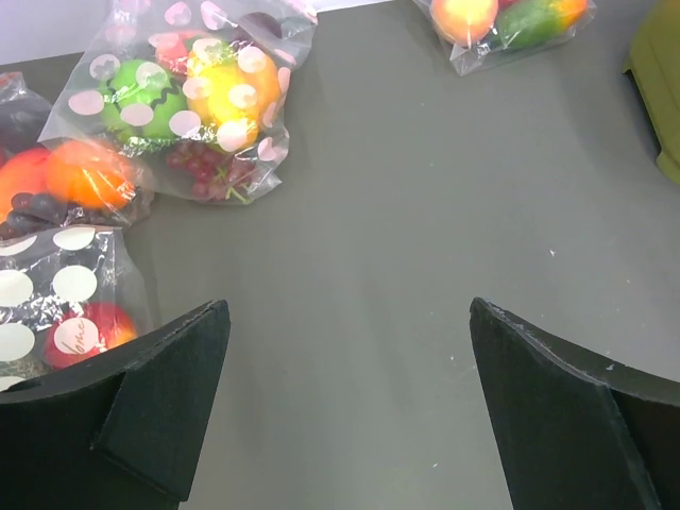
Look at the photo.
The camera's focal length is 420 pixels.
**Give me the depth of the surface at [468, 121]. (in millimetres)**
487mm

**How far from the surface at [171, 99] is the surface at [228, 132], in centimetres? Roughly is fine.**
6cm

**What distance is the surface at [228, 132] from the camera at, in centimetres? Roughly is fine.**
36cm

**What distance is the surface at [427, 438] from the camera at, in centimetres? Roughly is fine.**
36cm

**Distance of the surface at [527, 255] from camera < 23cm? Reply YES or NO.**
NO

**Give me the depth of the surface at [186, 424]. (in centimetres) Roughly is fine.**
11cm

